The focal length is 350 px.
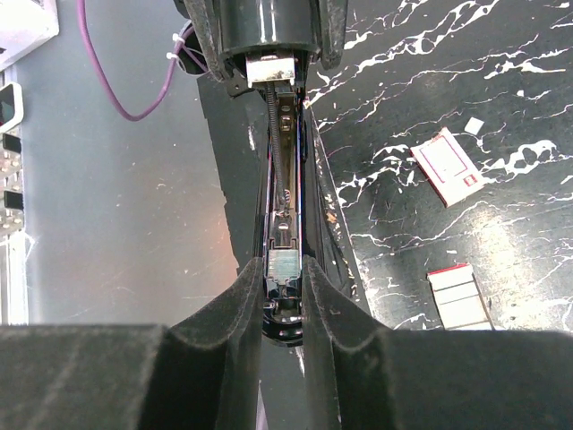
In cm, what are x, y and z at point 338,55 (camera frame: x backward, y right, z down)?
(-9.9, 1.5, -4.6)

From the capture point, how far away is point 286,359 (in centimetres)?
37.9

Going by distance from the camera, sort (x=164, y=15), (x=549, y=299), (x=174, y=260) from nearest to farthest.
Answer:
(x=549, y=299) < (x=174, y=260) < (x=164, y=15)

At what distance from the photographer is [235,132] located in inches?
17.62

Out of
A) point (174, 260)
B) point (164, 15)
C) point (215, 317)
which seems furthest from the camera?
point (164, 15)

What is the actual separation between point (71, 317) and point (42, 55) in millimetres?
480

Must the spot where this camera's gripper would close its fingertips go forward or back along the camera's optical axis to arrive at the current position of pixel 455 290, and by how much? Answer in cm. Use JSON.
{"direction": "forward", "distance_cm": 17.2}

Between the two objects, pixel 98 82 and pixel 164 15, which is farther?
pixel 98 82

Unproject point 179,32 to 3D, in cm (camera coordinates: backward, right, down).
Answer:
(-51.1, -15.8, -27.2)

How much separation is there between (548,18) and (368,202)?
0.789 ft

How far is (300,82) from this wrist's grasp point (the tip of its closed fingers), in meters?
0.075

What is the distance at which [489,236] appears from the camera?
0.323m

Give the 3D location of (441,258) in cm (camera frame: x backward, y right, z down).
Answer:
(-33.5, 14.8, 3.8)

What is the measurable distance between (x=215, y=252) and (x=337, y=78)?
0.829ft

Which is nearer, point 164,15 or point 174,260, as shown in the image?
point 174,260

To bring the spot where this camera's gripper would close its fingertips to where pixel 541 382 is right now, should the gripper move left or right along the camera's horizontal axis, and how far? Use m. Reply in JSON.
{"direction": "right", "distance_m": 0.024}

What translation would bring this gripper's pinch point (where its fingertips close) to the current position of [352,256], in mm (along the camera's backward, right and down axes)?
(-221, 70, 20)

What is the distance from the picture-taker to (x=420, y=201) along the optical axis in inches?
13.80

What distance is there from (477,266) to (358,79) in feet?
0.768

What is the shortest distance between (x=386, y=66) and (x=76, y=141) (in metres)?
0.488

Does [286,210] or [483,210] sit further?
[483,210]

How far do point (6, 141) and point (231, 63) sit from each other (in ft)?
2.306

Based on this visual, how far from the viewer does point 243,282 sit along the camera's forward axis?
0.365 ft

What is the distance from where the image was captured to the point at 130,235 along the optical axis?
0.491 metres

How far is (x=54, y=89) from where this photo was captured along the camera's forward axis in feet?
1.998

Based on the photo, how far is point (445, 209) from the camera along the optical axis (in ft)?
1.118

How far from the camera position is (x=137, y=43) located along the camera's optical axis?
1.782ft
